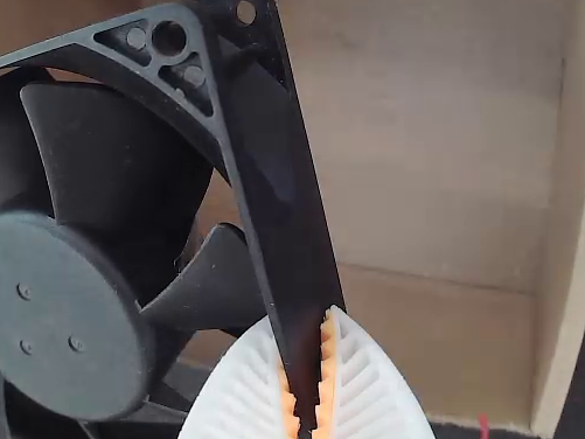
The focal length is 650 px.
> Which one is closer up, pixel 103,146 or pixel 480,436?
Pixel 103,146 is the nearer one.
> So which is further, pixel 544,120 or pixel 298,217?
Pixel 544,120 is the farther one.
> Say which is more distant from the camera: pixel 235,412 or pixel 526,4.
I'd go with pixel 526,4.
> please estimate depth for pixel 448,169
218 millimeters, roughly.
